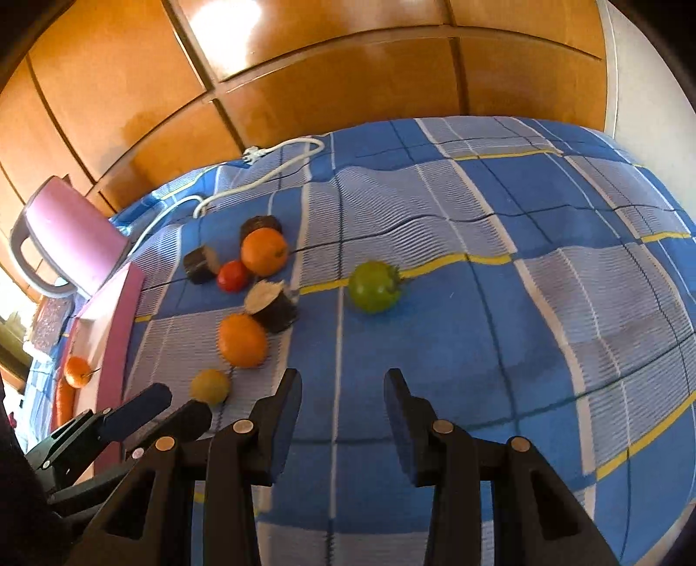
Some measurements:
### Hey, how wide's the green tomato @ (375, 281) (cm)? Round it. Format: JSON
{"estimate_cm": 3}

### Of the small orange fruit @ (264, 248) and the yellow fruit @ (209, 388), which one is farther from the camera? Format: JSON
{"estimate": "small orange fruit"}

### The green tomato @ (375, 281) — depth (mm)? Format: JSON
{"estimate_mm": 150}

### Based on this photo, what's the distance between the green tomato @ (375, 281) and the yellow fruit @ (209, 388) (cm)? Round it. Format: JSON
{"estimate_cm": 12}

